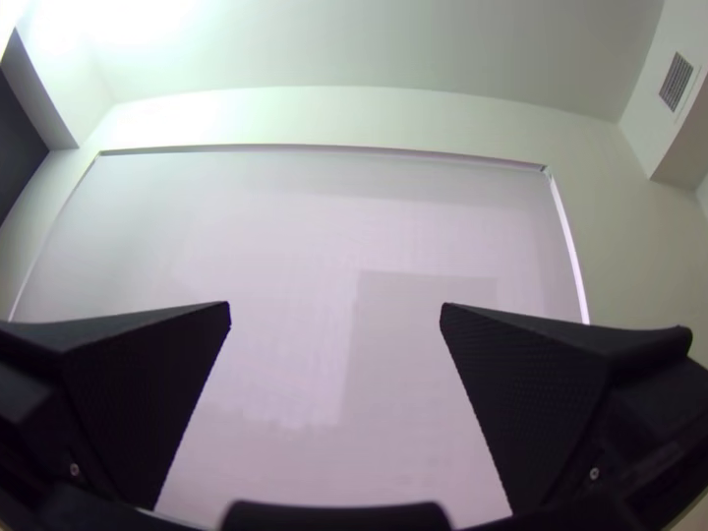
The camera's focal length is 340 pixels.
shallower of the spot at <330, 303> and the spot at <276, 191>	The spot at <330, 303>.
Euclidean the spot at <530, 66>–the spot at <276, 191>	1.125 m.
larger camera distance the spot at <464, 341> or the spot at <329, 358>	The spot at <329, 358>.
the spot at <530, 66> vs the spot at <447, 366> depth delta	0.325 m.
estimated depth of the spot at <452, 371>	0.730 m.
